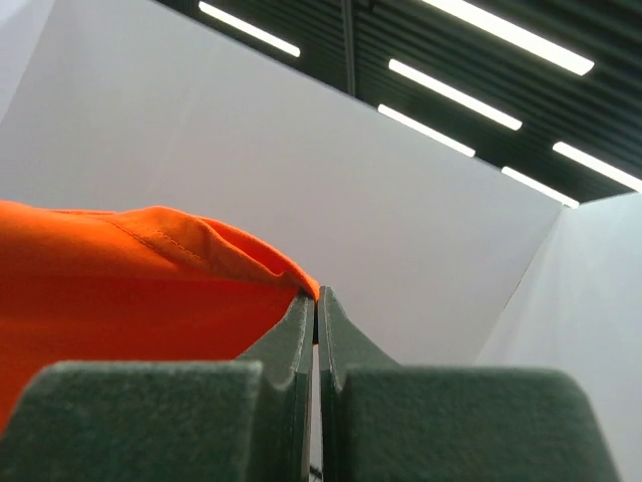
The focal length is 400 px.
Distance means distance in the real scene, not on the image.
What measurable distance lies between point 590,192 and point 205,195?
11.352 feet

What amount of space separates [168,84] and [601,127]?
3.021 m

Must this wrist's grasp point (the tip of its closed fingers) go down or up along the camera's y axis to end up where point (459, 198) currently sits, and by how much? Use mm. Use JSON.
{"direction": "up", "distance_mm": 116}

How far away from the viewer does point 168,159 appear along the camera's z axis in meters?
0.882

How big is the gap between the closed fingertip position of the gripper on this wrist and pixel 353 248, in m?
0.701

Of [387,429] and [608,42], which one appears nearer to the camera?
[387,429]

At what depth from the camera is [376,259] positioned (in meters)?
0.843

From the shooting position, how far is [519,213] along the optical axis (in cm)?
79.3

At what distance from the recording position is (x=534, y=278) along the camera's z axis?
769 mm

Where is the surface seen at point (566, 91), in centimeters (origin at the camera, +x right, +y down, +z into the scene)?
(162.9, -102.1, 259.2)

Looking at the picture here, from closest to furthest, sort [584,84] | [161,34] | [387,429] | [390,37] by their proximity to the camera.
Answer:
1. [387,429]
2. [161,34]
3. [584,84]
4. [390,37]

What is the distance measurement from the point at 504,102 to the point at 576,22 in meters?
0.856

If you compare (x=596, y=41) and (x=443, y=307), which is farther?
(x=596, y=41)

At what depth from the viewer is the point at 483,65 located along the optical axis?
2764 millimetres

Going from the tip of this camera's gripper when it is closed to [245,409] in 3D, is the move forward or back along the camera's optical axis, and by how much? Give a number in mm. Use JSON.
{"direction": "back", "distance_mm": 115}

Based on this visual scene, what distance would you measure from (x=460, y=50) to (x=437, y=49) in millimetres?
185

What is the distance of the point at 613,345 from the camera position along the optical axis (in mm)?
504

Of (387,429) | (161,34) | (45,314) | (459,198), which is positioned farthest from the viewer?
(161,34)

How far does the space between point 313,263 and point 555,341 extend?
0.469 metres

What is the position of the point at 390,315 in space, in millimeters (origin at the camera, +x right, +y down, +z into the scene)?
(149, 151, 849)

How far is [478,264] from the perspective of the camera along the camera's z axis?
815mm

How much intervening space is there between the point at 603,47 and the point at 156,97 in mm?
2466

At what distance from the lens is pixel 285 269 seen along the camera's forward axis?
0.141 meters

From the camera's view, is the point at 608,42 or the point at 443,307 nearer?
the point at 443,307

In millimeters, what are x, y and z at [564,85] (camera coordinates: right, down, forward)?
(1585, -1040, 2543)

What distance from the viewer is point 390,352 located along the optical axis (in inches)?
33.69

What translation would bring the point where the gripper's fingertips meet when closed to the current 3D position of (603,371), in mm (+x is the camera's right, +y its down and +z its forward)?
(364, 142, 352)
